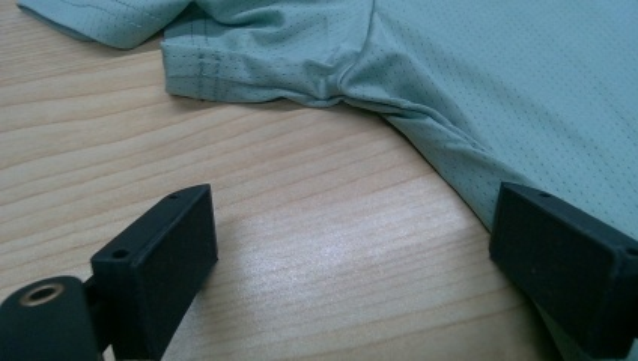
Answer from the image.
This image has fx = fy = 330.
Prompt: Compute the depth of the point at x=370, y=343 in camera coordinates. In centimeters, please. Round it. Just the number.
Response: 9

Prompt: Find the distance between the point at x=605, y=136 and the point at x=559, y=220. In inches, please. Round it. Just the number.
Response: 3

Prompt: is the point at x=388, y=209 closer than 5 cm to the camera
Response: Nope.

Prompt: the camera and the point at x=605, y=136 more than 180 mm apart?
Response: Nope.

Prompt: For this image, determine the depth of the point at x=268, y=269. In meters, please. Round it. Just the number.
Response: 0.10

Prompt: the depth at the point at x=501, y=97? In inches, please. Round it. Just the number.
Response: 5

